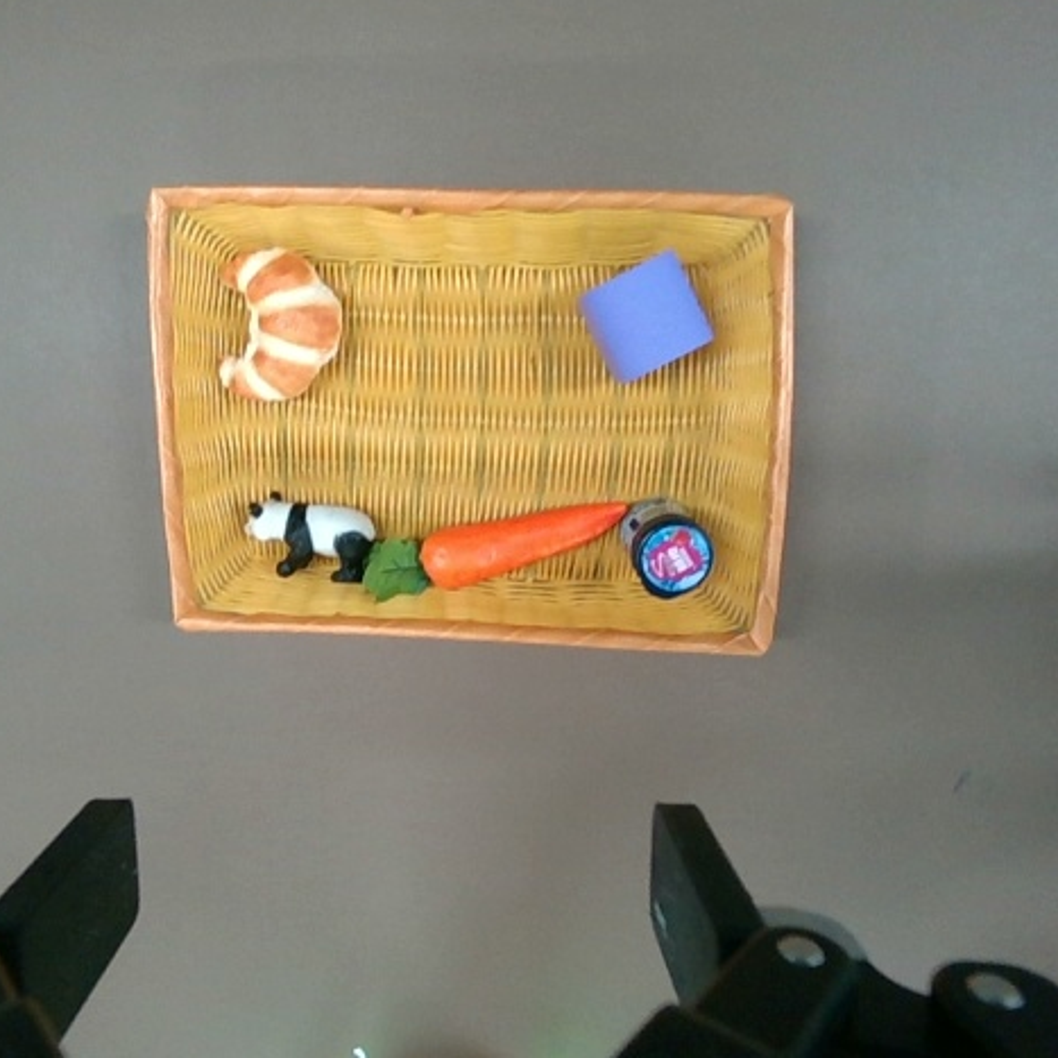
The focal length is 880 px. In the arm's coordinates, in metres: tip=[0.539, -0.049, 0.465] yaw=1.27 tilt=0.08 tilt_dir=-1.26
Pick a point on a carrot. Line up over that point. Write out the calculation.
Carrot: pixel (483, 549)
Where the gripper would land: (479, 524)
Gap right in the image ≈ 0.003 m
Gap up in the image ≈ -0.016 m
Image right, in the arm's axes = (cos(yaw), sin(yaw)) = (cos(1.27), sin(1.27)) = (0.296, 0.955)
Image up, in the arm's axes = (-sin(yaw), cos(yaw)) = (-0.955, 0.296)
Move = gap right × image right + gap up × image up = 0.003 × (0.296, 0.955) + (-0.016) × (-0.955, 0.296) = (0.016, -0.002) m
Target = tip + move = (0.539, -0.049) + (0.016, -0.002) = (0.555, -0.051) m
Length of the move = √(0.016² + (-0.002)²) = 0.016 m
Already lined up (within 0.02 m)? 0.016 < 0.02, so yes
